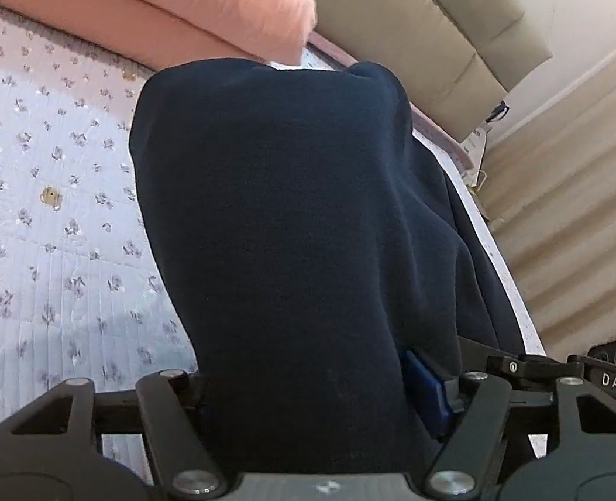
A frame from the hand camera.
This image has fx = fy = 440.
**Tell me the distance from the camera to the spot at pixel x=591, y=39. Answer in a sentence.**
The spot at pixel x=591, y=39 sits about 5.1 ft away.

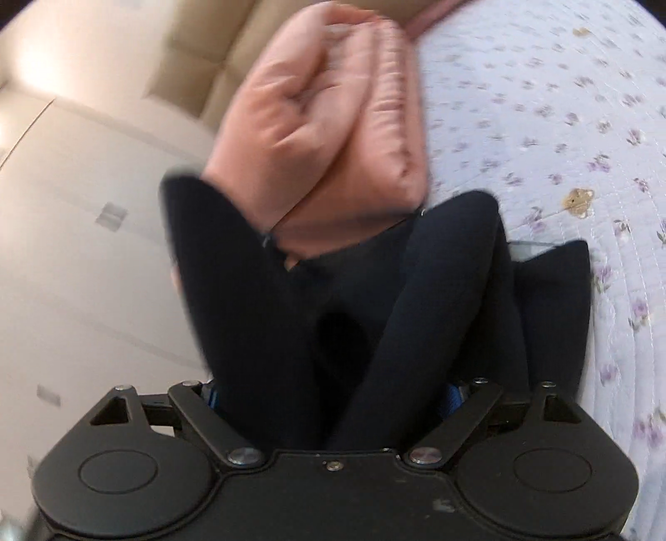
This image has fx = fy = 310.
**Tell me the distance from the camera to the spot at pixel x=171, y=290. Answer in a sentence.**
The spot at pixel x=171, y=290 sits about 4.1 ft away.

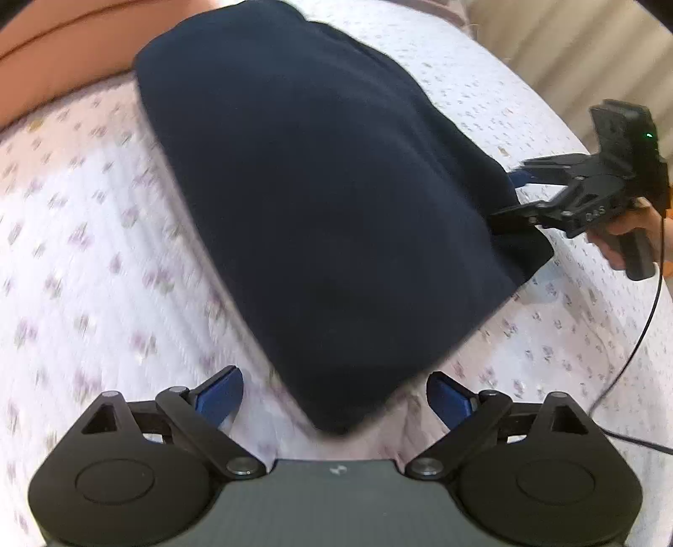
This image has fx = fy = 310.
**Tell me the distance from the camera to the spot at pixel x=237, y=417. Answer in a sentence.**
The spot at pixel x=237, y=417 sits about 0.5 ft away.

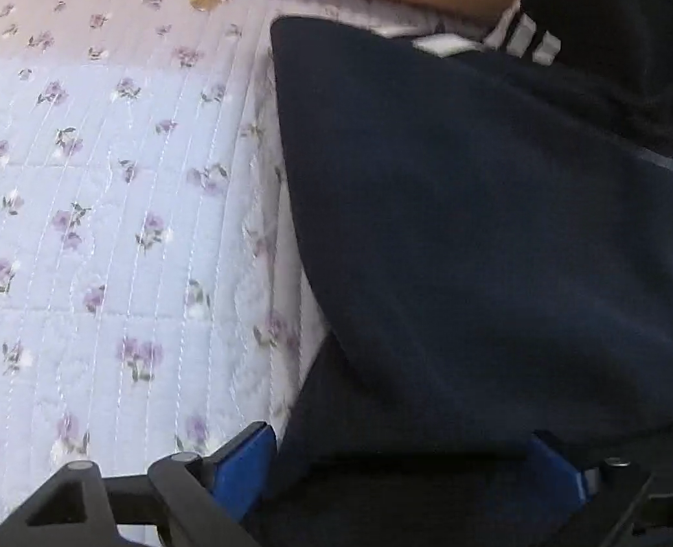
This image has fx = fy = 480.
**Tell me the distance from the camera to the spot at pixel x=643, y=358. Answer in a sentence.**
The spot at pixel x=643, y=358 sits about 0.6 ft away.

